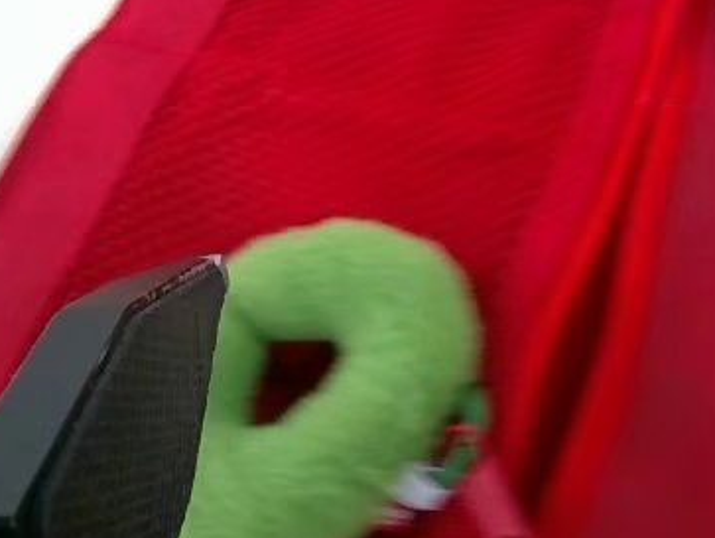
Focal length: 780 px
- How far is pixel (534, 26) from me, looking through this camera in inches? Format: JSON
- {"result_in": 7.2}
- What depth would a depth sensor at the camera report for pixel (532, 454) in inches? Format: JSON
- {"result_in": 5.4}
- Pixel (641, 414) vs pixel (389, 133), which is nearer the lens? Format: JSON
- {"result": "pixel (641, 414)"}
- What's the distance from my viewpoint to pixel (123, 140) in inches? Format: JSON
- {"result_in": 7.5}
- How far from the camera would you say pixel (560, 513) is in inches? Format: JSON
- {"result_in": 5.2}
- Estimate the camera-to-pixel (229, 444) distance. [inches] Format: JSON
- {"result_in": 5.2}
